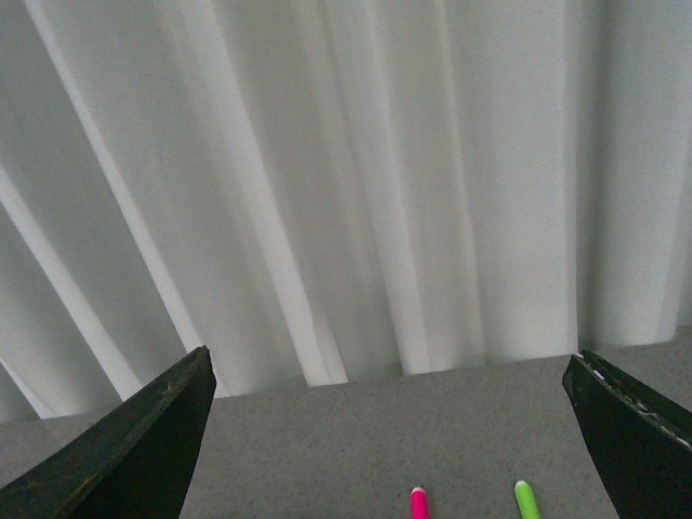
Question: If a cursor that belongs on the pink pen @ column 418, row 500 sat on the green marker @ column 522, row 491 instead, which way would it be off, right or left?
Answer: right

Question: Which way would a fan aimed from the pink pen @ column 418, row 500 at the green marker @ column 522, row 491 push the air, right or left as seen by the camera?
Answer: right

